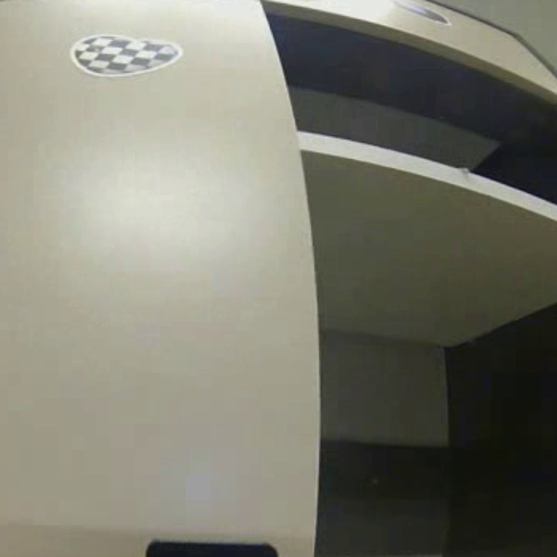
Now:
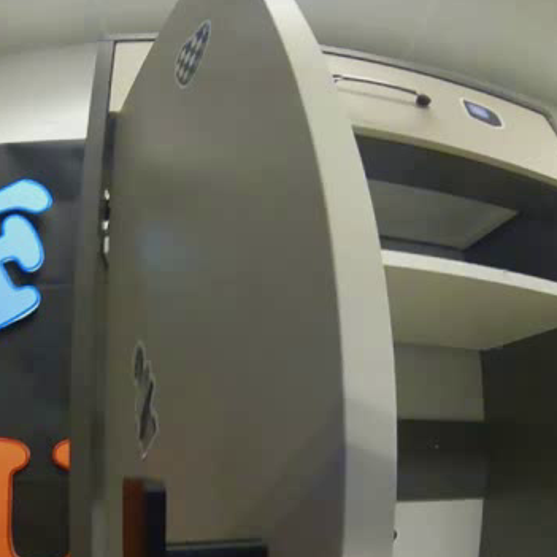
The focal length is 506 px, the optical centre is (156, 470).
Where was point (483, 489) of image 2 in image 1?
[442, 544]
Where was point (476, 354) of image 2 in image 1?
[440, 352]
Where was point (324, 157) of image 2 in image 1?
moved
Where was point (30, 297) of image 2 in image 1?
out of view
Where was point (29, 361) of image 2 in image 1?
out of view
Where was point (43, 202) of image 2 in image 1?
out of view
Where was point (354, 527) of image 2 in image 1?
moved
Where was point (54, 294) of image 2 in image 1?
out of view
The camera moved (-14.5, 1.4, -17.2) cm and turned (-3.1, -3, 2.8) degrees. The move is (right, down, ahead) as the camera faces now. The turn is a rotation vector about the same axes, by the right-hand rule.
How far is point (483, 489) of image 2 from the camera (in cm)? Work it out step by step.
In image 1: (442, 544)
Lens distortion: too large to triangulate
Depth by eye ≈ 60.4 cm
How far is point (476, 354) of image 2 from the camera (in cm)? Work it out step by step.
In image 1: (440, 352)
Lens distortion: too large to triangulate
Depth by eye ≈ 59.0 cm
